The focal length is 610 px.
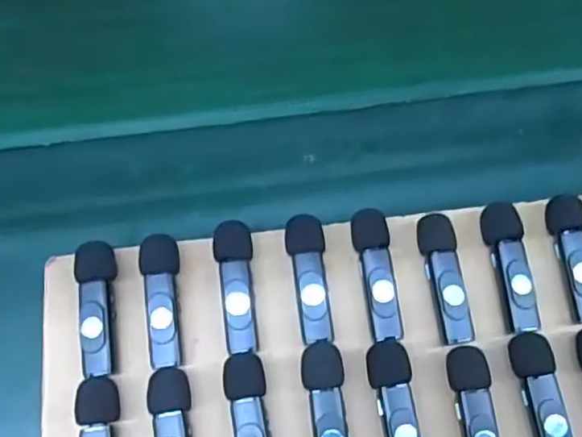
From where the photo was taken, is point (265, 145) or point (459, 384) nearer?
point (459, 384)

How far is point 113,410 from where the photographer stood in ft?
0.910

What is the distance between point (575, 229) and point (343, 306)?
12.5cm

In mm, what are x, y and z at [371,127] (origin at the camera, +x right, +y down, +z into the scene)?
(47, -53, 352)

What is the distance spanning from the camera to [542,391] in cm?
27.9

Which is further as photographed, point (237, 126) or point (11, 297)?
point (237, 126)

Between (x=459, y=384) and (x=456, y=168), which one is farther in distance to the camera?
(x=456, y=168)

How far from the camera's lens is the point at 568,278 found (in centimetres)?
30.2

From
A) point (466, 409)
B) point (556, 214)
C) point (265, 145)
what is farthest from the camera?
point (265, 145)

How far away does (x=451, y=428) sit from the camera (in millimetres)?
287

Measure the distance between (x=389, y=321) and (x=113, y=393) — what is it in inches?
5.26

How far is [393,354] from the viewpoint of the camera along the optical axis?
0.939 ft

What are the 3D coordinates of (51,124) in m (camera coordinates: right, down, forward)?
(-0.146, -0.057, 0.370)

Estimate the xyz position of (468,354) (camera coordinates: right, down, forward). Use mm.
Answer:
(83, 64, 286)

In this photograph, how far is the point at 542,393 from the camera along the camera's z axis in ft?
0.915

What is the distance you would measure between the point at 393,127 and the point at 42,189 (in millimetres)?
199

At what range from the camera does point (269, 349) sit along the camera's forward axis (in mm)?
298

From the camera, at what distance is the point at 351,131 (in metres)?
0.350

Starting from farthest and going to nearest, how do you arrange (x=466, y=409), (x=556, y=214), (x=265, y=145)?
1. (x=265, y=145)
2. (x=556, y=214)
3. (x=466, y=409)

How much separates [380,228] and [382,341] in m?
0.057

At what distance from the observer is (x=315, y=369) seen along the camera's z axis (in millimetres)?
283

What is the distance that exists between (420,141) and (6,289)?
235 millimetres

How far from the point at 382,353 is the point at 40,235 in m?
0.184
